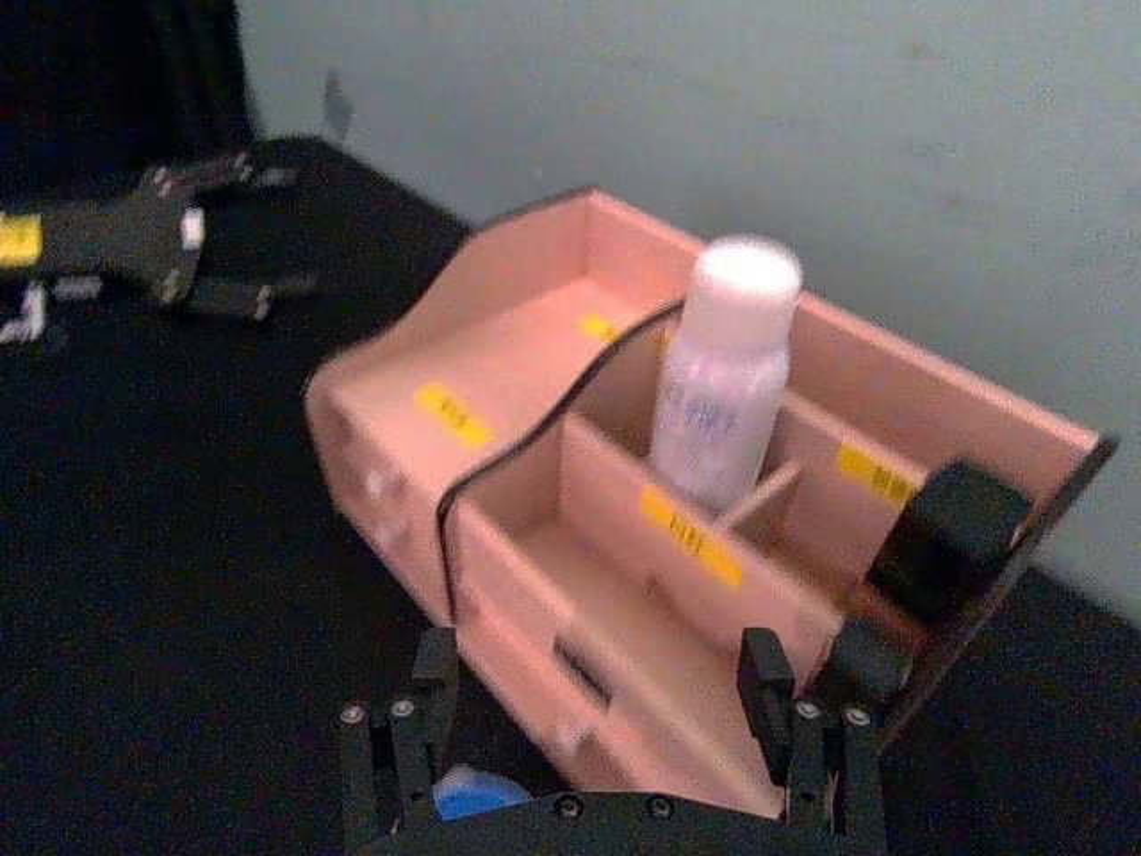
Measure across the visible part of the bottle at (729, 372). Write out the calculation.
Real size ≈ 4.2 cm
Endpoints: (668, 353), (784, 389)
Size in pixels = √((784 − 668)² + (389 − 353)²) = 121 px
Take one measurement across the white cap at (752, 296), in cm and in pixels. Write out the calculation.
Real size ≈ 3.3 cm
Endpoints: (693, 280), (794, 307)
Size in pixels = √((794 − 693)² + (307 − 280)²) = 105 px
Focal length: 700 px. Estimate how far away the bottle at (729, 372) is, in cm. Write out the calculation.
Distance from the camera = focal length × real size ÷ size in pixels = 700 × 4.2 ÷ 121 = 24.3 cm
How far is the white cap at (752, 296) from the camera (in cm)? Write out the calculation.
Distance from the camera = focal length × real size ÷ size in pixels = 700 × 3.3 ÷ 105 = 22.0 cm
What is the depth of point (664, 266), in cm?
37.2
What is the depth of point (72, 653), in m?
0.33
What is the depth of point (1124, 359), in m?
0.32
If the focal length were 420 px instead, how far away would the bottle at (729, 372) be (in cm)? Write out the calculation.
Distance from the camera = focal length × real size ÷ size in pixels = 420 × 4.2 ÷ 121 = 14.6 cm
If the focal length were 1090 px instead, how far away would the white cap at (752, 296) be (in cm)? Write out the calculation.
Distance from the camera = focal length × real size ÷ size in pixels = 1090 × 3.3 ÷ 105 = 34.3 cm
